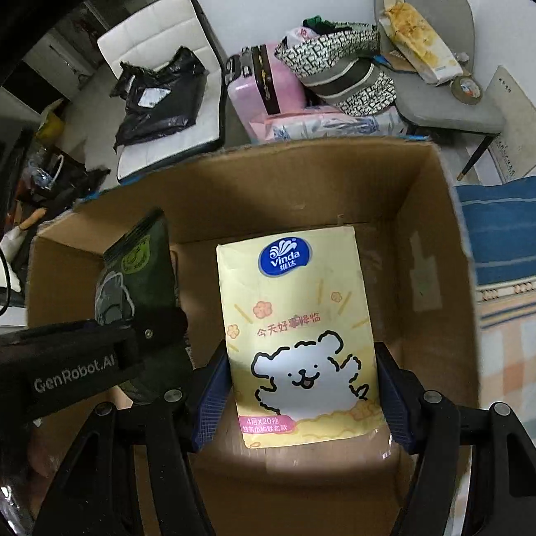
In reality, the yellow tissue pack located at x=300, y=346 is 6.7 cm wide.
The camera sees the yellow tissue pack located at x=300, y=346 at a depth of 11.2 cm.
